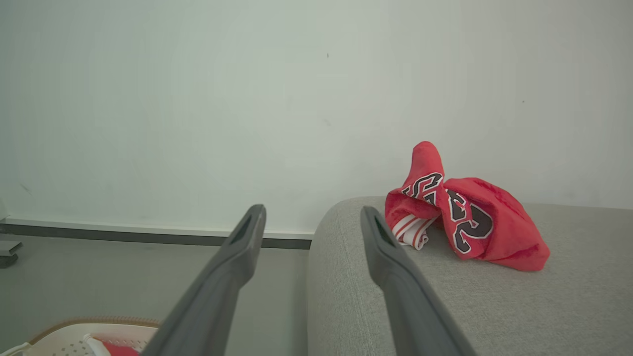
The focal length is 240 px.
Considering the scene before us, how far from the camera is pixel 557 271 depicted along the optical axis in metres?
0.285

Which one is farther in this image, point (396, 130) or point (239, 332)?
point (396, 130)

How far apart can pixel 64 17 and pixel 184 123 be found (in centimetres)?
33.9

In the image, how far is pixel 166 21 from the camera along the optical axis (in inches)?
20.50

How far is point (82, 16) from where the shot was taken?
0.503 m

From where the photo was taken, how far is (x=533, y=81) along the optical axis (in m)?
0.604

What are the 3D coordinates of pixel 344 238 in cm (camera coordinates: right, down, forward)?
(4.7, 6.7, 39.1)

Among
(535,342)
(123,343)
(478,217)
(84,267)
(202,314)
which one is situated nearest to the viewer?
(202,314)

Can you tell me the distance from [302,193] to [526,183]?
0.725 meters

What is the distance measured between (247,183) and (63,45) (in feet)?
1.764

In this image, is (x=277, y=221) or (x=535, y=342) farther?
(x=277, y=221)

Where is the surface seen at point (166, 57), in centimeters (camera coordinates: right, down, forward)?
(-35.0, -33.0, 55.4)

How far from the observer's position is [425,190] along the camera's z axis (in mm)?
292

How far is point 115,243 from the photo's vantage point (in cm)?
77.6

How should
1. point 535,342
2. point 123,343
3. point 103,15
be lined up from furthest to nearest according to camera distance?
point 103,15, point 123,343, point 535,342

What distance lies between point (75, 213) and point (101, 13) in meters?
0.586

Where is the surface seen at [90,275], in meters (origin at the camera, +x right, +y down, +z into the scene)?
(-0.634, 0.223, 0.653)

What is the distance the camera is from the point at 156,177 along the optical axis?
690 millimetres

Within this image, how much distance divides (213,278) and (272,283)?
0.677m

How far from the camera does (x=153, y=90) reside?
0.586 metres

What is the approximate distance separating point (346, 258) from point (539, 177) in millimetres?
797

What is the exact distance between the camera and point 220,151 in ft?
2.183

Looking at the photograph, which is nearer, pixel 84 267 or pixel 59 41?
pixel 59 41
